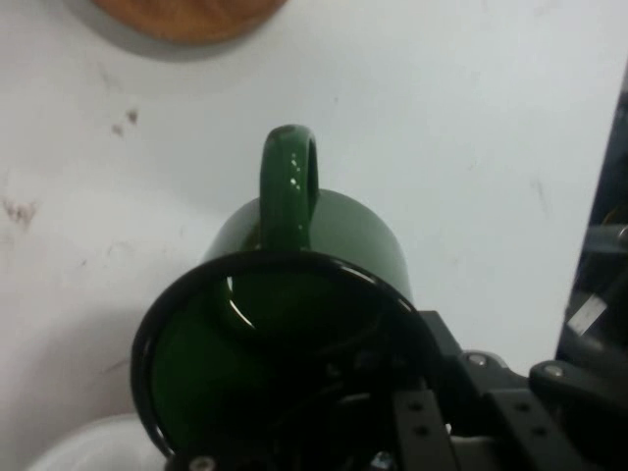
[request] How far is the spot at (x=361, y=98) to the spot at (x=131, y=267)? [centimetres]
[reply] 17cm
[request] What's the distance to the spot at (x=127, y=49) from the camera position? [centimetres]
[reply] Roughly 36cm.
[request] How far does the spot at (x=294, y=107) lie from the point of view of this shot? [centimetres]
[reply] Around 36cm.
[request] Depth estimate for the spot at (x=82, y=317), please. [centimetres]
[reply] The depth is 36cm.
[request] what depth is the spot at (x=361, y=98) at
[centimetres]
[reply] The camera is 36cm from the spot at (x=361, y=98).
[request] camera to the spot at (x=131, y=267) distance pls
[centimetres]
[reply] The spot at (x=131, y=267) sits about 36cm away.
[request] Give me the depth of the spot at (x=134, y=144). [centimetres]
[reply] About 36cm.
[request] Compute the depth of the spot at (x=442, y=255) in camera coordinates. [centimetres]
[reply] It's about 37cm away.
